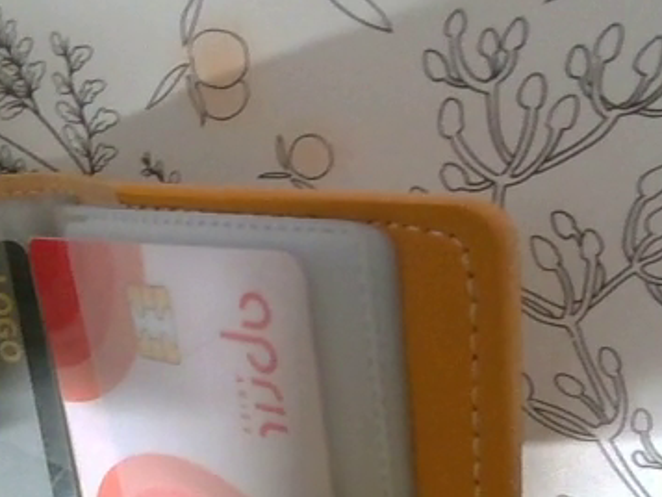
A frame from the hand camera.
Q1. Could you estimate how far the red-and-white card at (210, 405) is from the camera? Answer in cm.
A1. I'd estimate 9.4 cm.

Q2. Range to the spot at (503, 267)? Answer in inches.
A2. It's roughly 3.1 in from the lens.

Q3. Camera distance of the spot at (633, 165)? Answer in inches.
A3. 4.0 in, roughly.

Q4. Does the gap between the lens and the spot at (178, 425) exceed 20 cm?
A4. No

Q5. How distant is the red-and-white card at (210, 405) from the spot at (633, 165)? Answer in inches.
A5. About 2.6 in.

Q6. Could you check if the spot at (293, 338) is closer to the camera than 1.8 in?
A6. No

